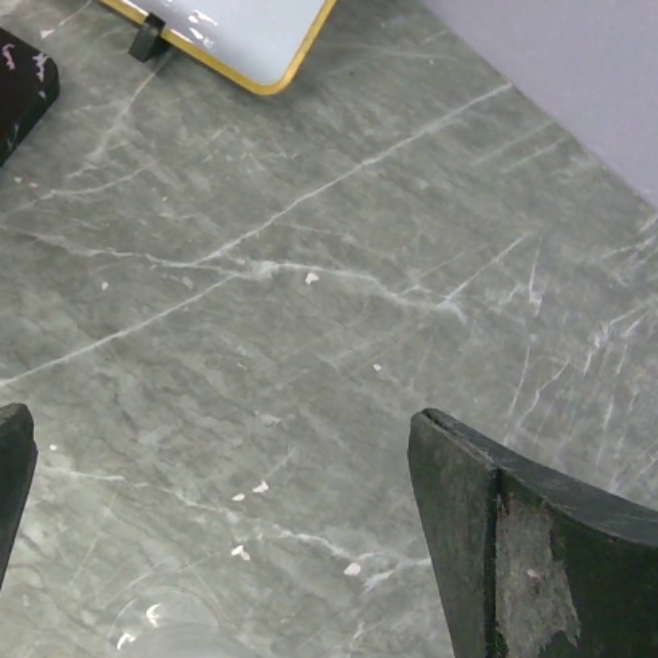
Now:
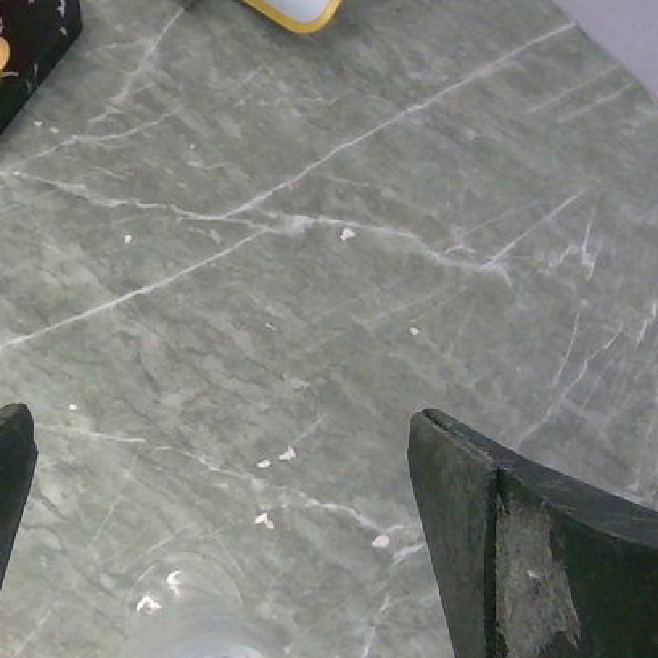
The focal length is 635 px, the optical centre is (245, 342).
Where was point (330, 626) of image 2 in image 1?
[307, 654]
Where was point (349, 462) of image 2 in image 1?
[320, 493]
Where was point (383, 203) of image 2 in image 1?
[344, 249]
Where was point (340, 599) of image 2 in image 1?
[315, 627]
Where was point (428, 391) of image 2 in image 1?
[392, 424]
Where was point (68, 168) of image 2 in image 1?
[47, 220]
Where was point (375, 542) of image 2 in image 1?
[347, 571]
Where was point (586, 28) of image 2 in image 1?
[521, 88]
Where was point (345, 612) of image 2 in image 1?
[320, 640]
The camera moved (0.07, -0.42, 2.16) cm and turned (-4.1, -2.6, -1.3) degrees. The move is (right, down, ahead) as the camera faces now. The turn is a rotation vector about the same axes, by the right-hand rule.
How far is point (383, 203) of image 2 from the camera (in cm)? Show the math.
Match in image 1: (344, 249)
Lens distortion: small
With the camera's turn undone = (344, 249) rotated by (4.1, 2.6, 1.3) degrees = (378, 204)
Disparity in x = 378 - 383 = -5 px, too small to triangulate
Depth by eye ≈ 42.1 cm
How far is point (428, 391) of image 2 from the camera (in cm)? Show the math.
Match in image 1: (392, 424)
Lens distortion: small
With the camera's turn undone = (392, 424) rotated by (4.1, 2.6, 1.3) degrees = (420, 382)
Disparity in y = 382 - 391 = -9 px, too small to triangulate
Depth by eye ≈ 40.3 cm
